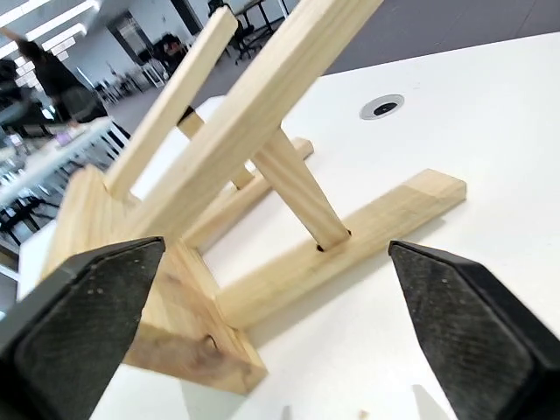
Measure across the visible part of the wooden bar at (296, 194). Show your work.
Physical size ~ 2.5 cm
Edges: (285, 202), (316, 182)
Size in pixels = sqrt((316 - 285)**2 + (202 - 182)**2) = 37 px
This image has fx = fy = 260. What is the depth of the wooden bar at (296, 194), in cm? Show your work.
Depth = focal length * physical size / size in pixels = 260 * 2.5 / 37 = 17.6 cm
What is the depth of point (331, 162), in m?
0.328
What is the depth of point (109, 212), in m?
0.225
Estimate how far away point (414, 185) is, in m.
0.225
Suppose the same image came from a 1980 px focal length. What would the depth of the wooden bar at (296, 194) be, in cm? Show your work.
Depth = focal length * physical size / size in pixels = 1980 * 2.5 / 37 = 133.8 cm
